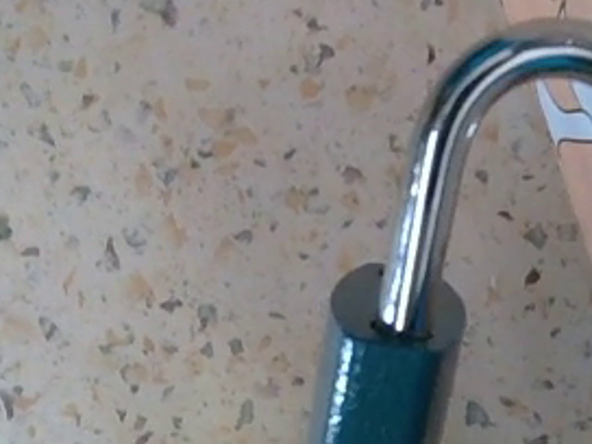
Estimate the distance between the camera and the spot at pixel [85, 410]. Report lengths in inches. Tell me briefly.
I'd estimate 4.7 in.
Give me the depth of the spot at pixel [571, 384]. Report lengths in inches. Tell me briefly.
It's about 4.7 in away.
What is the distance between the camera and the spot at pixel [390, 188] (inches)? Tell me briefly.
Close to 4.6 in.
Give me the depth of the spot at pixel [238, 188]. Report lengths in inches. Tell me briefly.
Close to 4.6 in.
